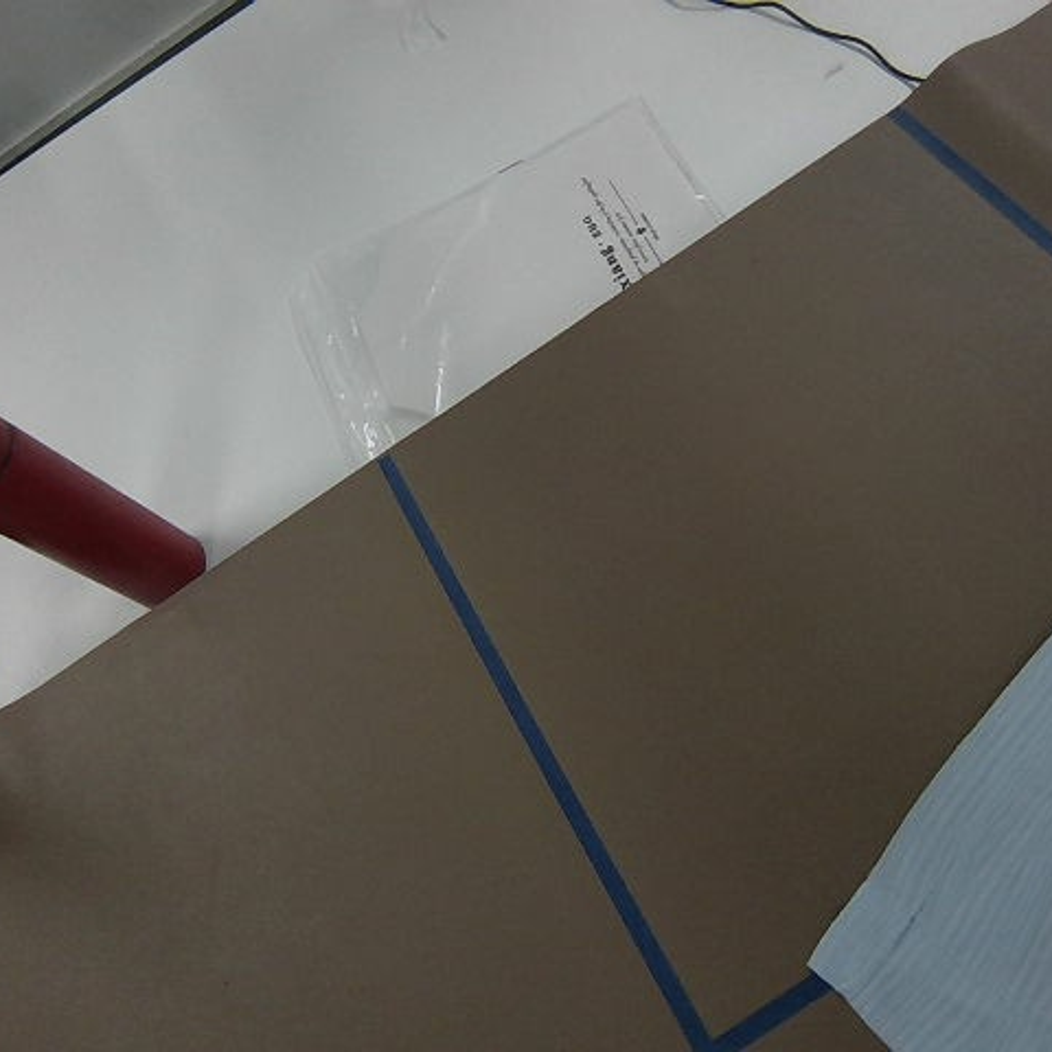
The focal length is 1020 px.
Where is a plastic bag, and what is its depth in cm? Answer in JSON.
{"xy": [487, 286], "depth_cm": 83.0}
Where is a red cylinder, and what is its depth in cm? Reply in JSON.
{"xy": [49, 516], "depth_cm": 66.4}
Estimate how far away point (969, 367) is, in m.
0.57
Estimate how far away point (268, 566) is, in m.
0.65
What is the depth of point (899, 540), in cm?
54.3
